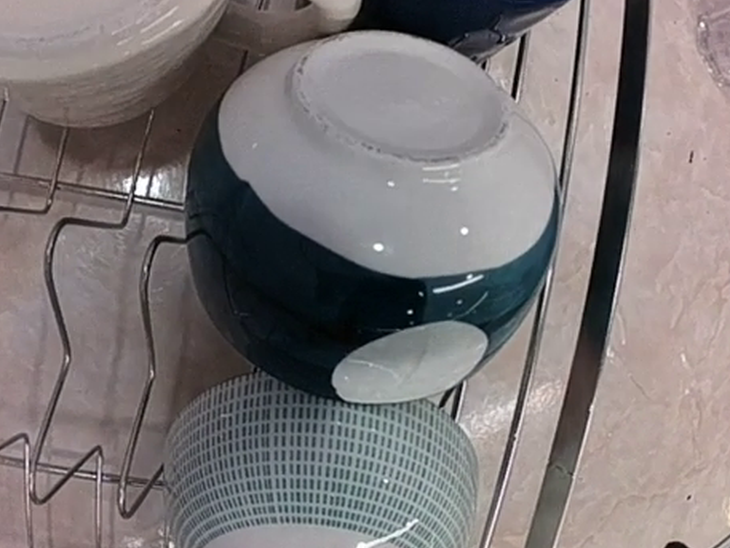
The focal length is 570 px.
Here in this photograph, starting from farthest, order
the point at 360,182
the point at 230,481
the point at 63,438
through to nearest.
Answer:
the point at 63,438 > the point at 230,481 > the point at 360,182

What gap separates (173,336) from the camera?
22.9 cm

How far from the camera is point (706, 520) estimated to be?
0.341 metres

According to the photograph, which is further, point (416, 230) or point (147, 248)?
point (147, 248)

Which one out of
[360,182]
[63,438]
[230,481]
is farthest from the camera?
[63,438]

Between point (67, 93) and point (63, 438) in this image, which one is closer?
point (67, 93)

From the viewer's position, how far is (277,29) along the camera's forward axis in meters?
0.169

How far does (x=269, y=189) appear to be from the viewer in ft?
0.404

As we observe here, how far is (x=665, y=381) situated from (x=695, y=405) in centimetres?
4.0

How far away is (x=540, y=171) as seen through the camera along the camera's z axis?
5.48 inches

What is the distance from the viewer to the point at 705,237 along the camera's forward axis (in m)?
0.316

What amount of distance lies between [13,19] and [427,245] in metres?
0.111

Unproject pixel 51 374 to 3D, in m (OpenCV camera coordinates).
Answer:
(-0.134, 0.041, 0.213)

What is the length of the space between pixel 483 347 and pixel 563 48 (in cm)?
20.8

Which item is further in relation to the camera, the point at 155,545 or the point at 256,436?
the point at 155,545

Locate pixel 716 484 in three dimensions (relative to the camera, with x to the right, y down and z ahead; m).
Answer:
(0.259, 0.154, 0.340)

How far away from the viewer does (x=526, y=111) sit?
0.271 meters

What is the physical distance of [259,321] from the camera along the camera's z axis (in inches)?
5.34

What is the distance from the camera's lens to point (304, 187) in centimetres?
12.2

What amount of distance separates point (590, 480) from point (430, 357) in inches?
8.86

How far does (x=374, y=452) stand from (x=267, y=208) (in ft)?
0.230

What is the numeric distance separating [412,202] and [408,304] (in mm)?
22

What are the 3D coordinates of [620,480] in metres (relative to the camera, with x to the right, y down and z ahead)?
(0.157, 0.127, 0.308)
